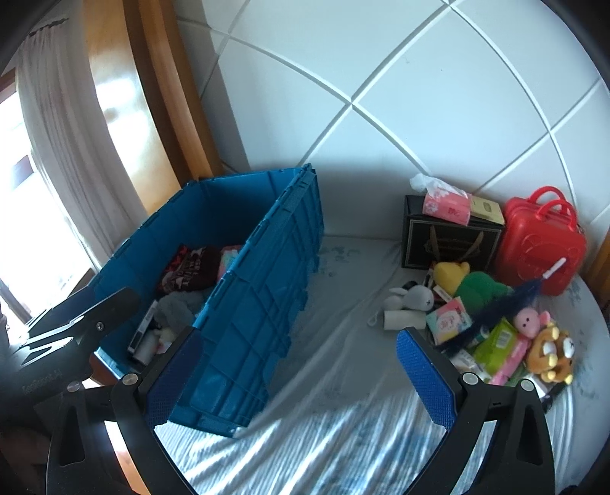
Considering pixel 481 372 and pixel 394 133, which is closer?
pixel 481 372

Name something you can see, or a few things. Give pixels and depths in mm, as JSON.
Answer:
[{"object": "pale sheet", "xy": [343, 366], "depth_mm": 466}]

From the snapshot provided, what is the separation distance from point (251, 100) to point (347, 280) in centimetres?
59.5

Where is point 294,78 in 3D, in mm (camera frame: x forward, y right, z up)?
(483, -16, 480)

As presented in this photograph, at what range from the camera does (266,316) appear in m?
0.350

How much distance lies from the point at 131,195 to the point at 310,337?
4.262ft

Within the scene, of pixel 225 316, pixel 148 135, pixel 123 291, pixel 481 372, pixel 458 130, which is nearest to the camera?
pixel 123 291

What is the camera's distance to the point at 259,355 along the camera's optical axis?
0.336 meters

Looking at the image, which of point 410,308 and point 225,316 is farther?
point 410,308

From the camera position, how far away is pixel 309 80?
479 mm

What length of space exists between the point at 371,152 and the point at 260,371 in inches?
23.05

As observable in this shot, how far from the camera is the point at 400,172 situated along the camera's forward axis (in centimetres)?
58.0

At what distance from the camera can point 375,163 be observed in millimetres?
591

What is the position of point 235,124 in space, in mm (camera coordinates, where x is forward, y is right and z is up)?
(629, -205, 428)

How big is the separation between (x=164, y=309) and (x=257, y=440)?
0.342 metres

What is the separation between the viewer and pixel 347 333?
0.523m

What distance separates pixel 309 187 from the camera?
497mm

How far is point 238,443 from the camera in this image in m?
0.367
